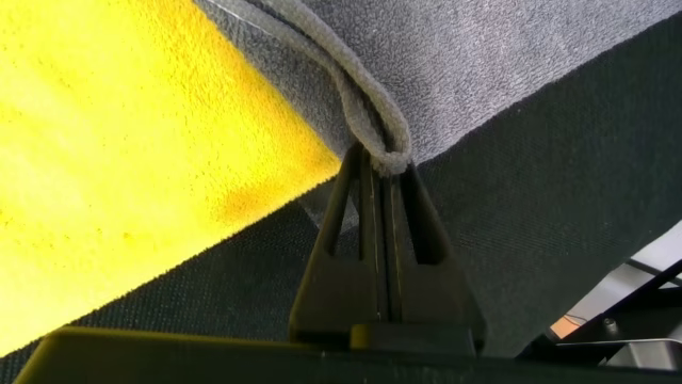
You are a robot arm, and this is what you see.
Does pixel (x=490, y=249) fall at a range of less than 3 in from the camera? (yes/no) No.
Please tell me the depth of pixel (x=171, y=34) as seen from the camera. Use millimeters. Its depth is about 101 mm.
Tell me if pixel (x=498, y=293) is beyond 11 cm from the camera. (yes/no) Yes.
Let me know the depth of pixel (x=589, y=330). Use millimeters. Looks like 333 mm.
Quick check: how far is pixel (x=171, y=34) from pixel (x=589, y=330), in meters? Estimated: 0.420 m.
